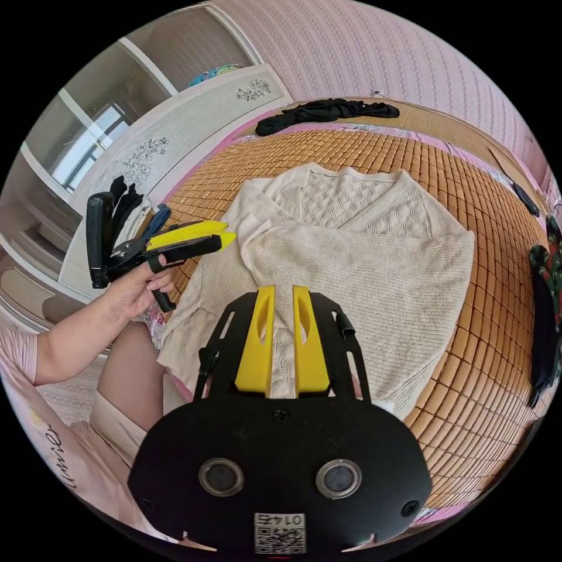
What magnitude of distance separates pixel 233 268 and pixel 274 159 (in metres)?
0.397

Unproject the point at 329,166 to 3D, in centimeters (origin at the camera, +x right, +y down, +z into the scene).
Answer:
(11.4, -28.7, 31.9)

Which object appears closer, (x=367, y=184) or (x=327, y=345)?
(x=327, y=345)

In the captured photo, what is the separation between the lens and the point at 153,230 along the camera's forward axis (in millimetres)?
516

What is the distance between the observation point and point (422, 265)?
176 millimetres

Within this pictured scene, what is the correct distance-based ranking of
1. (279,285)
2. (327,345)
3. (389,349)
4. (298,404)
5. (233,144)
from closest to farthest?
(298,404) → (327,345) → (389,349) → (279,285) → (233,144)

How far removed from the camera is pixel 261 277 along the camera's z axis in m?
0.250

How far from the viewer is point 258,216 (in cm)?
29.6

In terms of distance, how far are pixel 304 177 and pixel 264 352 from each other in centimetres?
37.4

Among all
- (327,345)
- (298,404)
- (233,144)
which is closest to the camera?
(298,404)

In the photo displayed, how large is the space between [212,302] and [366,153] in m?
0.497

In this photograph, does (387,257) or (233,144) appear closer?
(387,257)

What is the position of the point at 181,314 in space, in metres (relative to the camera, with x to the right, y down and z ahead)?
(-0.190, 0.050, 0.274)

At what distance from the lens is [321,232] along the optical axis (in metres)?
0.249

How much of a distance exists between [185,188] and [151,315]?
0.620 m

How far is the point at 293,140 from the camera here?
44.9 cm

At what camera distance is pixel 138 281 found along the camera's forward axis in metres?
0.168

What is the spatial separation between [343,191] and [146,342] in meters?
0.581

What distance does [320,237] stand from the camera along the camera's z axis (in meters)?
0.247

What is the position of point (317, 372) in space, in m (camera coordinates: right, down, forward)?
(0.015, 0.035, 0.063)

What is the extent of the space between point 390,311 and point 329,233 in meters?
0.146

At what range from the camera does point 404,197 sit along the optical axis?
21.5 centimetres

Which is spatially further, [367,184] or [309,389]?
[367,184]
